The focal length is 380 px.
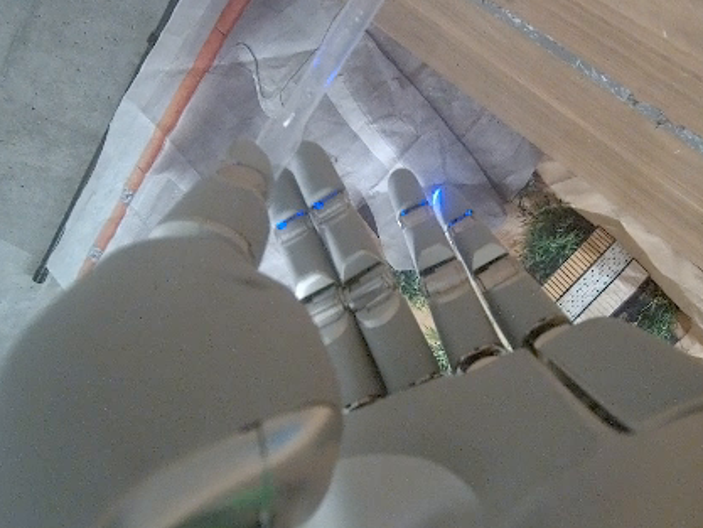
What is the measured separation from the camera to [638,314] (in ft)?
1.431

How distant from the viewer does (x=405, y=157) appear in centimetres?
62.5

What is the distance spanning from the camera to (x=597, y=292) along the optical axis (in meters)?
0.459

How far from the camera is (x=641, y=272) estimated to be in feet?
1.454

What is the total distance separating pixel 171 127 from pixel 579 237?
0.794m

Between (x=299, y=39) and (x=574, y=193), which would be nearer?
(x=574, y=193)

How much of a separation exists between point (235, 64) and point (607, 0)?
716mm

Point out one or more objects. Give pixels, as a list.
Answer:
- clear plastic pipette [334,43]

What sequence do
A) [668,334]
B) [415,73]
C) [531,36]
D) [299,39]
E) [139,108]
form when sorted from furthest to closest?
[139,108] > [299,39] > [415,73] > [668,334] > [531,36]

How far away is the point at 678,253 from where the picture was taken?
432mm

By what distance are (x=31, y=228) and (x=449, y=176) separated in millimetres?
956

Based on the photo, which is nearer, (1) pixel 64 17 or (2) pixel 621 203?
(2) pixel 621 203

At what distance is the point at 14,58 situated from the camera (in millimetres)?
790

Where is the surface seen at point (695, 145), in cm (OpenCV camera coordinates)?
(24.2, -7.7, 23.3)

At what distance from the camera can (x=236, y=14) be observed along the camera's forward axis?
2.577 ft

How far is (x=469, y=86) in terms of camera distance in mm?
518

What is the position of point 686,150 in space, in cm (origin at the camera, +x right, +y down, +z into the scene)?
(24.8, -7.7, 24.5)

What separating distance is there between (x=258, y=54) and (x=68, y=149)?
0.486 meters
